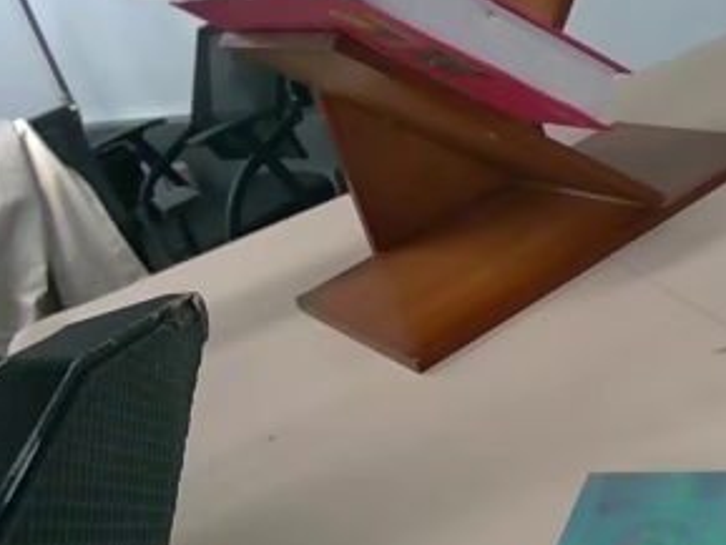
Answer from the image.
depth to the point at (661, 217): 57.5 centimeters
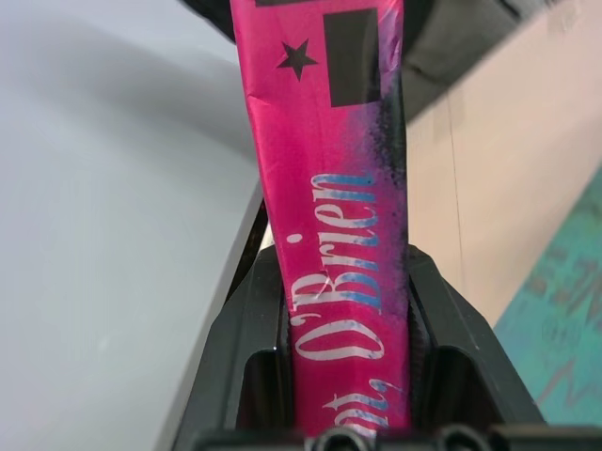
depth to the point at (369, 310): 6.2 centimeters
